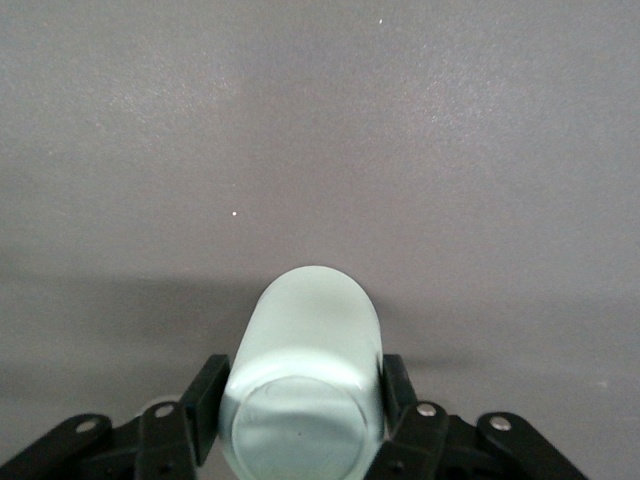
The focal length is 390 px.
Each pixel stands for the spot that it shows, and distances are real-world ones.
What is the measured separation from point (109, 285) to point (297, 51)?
0.524ft

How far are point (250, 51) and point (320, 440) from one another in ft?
0.590

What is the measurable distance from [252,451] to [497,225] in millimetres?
157

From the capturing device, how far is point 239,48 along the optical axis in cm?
19.6

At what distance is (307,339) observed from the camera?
0.435ft

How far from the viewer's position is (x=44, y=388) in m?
0.218

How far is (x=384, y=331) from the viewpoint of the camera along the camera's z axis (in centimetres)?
20.9

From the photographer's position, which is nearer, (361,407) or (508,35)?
(361,407)

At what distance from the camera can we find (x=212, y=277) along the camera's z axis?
0.208 meters

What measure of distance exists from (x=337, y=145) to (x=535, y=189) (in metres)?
0.105

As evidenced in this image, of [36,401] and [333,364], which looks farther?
[36,401]

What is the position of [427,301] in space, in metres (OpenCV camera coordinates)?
(0.056, 0.032, 0.206)

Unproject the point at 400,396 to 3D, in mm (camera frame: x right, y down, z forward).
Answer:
(25, 50, 124)

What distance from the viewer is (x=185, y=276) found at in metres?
0.209

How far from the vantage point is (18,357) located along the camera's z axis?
0.216m

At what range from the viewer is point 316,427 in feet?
0.409

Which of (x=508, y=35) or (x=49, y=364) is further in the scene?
(x=49, y=364)
